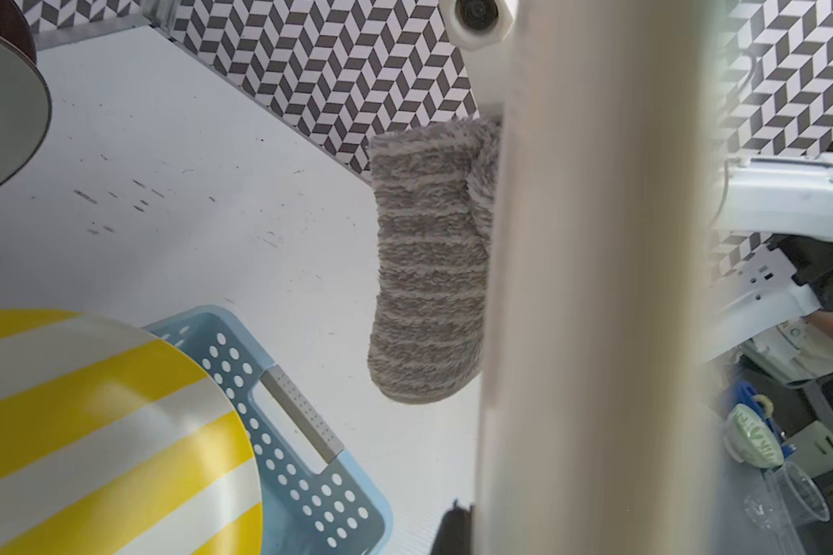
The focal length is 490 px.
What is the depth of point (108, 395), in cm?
30.3
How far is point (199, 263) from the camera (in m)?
0.50
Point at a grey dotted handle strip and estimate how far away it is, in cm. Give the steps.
Location: (278, 384)
Opposite edges: (267, 369), (336, 456)
Apparent span = √((336 - 267)² + (456 - 369)²) = 111 px
True span ≈ 8.0 cm
Distance from the camera = focal length × true span / apparent span = 490 × 8.0 / 111 = 35.3 cm
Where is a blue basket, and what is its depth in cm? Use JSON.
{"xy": [326, 514], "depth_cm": 37.4}
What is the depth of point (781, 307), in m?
0.47
